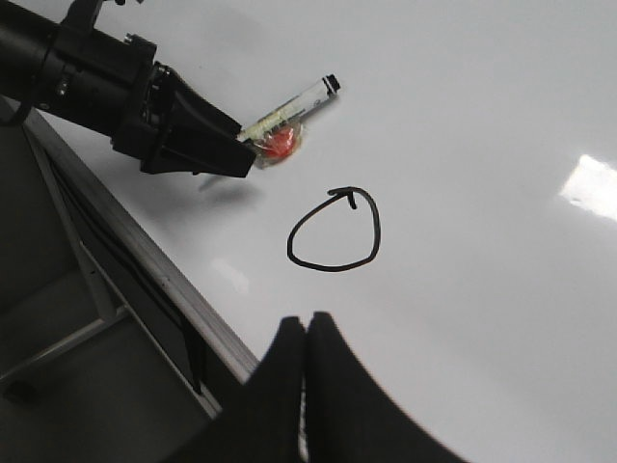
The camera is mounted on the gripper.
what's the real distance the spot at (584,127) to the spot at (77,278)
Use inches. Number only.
51.4
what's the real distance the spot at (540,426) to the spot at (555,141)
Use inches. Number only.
6.8
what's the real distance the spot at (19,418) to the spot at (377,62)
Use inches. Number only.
46.0
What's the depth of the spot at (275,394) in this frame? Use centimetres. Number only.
7.7
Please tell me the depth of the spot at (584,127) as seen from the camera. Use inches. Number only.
11.9
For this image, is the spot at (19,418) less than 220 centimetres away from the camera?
yes
